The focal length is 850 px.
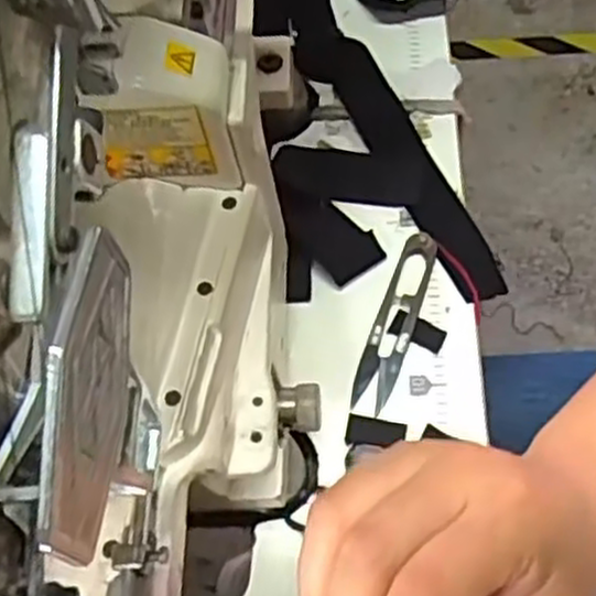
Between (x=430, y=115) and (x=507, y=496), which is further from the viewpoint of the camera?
(x=430, y=115)

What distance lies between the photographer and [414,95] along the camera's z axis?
1.748 feet

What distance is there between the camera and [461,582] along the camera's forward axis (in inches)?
9.99

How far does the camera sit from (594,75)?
168.1cm

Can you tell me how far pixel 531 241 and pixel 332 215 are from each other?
1017mm

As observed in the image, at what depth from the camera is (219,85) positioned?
0.319m

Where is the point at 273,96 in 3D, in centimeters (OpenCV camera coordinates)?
(-1.4, -11.9, 50.2)

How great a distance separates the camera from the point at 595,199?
4.862 ft

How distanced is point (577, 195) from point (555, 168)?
8.2cm

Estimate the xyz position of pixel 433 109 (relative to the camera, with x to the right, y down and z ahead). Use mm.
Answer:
(85, -118, 523)

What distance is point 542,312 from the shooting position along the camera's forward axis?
134.8 centimetres

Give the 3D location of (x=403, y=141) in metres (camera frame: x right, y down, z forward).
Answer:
(0.064, -0.094, 0.508)

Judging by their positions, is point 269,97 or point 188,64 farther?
point 269,97

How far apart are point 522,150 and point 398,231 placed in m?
1.199

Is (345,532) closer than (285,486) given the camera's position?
Yes

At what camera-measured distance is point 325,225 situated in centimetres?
48.7

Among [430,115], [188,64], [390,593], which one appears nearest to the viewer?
[390,593]

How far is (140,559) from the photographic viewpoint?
11.48 inches

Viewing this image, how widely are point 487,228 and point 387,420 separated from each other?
1078 millimetres

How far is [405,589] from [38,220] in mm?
154

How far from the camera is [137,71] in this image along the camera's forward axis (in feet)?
0.975

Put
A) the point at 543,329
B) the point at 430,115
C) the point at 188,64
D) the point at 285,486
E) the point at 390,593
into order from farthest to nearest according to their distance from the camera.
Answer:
the point at 543,329 → the point at 430,115 → the point at 285,486 → the point at 188,64 → the point at 390,593

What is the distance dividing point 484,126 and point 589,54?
34.5 centimetres
